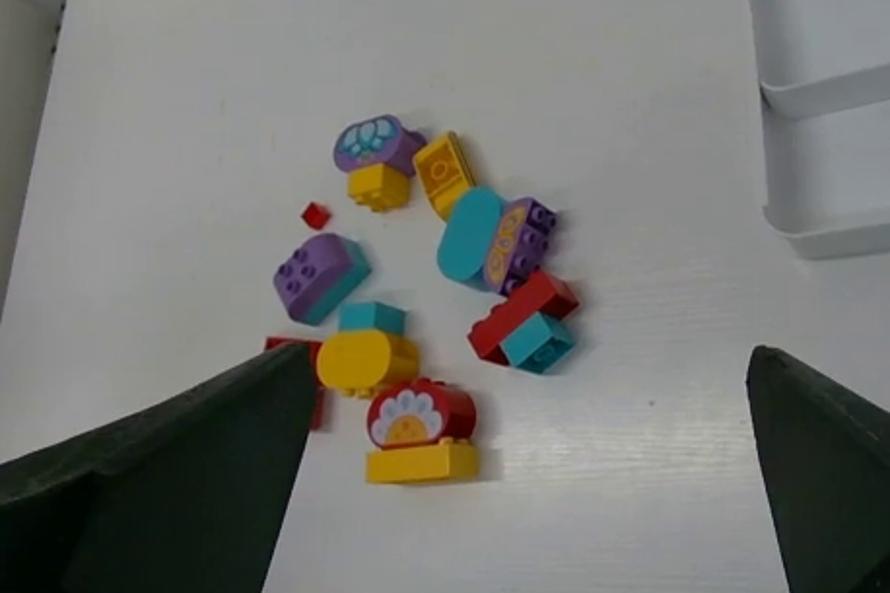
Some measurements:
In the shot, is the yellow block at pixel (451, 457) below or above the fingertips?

Below

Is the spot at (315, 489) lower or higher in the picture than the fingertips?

Lower

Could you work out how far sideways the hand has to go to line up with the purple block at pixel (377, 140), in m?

Left 0.124 metres

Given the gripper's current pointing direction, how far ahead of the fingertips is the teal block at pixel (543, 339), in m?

0.172 metres

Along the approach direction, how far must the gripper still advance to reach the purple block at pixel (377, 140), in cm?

33.5 centimetres

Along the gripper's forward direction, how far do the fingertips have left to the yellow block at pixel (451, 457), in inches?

4.9 inches

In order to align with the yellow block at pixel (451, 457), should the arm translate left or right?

Left

